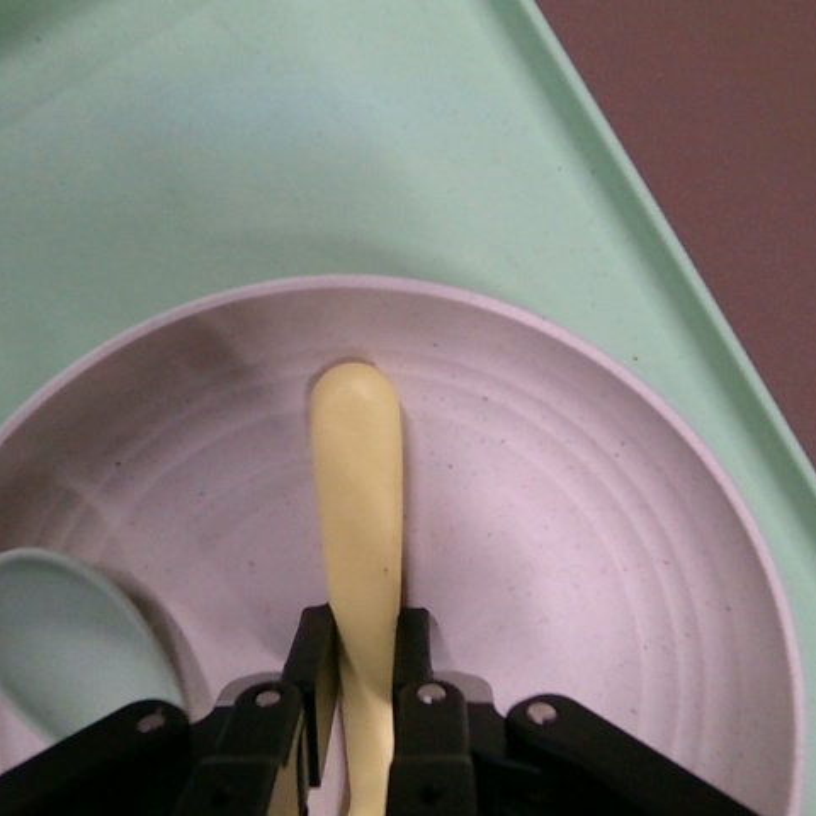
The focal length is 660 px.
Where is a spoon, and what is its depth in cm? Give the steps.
Pixel: (56, 636)
Edge pixels: (3, 693), (128, 599)
Span in the image = sqrt((128 - 3)^2 + (693 - 599)^2) = 156 px
Actual span ≈ 3.3 cm
Distance = focal length * actual span / span in the image = 660 * 3.3 / 156 = 14.0 cm
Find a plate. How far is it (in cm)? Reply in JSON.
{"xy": [589, 561], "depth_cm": 16.2}
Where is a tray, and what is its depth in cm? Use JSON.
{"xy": [84, 169], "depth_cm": 15.9}
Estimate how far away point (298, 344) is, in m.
0.14
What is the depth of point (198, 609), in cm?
15.7
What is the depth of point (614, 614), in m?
0.16
